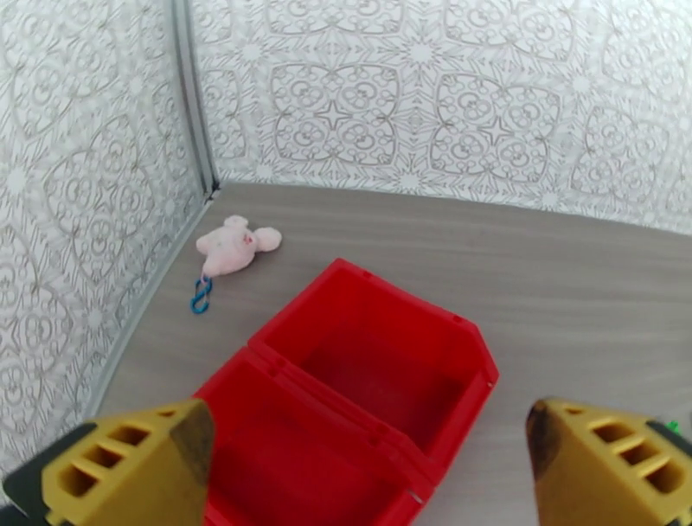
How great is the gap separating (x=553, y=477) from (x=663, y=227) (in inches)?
29.08

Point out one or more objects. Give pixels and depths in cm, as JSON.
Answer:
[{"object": "tray", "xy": [406, 298], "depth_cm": 30.4}]

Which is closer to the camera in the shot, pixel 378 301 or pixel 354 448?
pixel 354 448

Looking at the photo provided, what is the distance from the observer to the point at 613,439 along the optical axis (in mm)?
65

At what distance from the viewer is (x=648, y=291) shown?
403 millimetres

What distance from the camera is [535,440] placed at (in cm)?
8.5

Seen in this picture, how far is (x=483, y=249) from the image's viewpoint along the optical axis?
1.522 ft

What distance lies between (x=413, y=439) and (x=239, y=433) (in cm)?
15.6

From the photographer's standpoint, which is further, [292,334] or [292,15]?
[292,15]

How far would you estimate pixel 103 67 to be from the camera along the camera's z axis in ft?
0.985

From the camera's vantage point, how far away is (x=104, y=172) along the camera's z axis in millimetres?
354

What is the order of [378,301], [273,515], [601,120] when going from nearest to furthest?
[273,515]
[378,301]
[601,120]

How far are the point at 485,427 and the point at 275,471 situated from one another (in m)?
0.192

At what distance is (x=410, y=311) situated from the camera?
0.307 meters

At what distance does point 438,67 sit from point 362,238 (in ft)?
0.852

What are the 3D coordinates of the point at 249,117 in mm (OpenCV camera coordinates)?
(-179, -215, 525)

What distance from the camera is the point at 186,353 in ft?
1.114

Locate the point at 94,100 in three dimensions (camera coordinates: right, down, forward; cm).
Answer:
(-32.1, -18.2, 30.5)
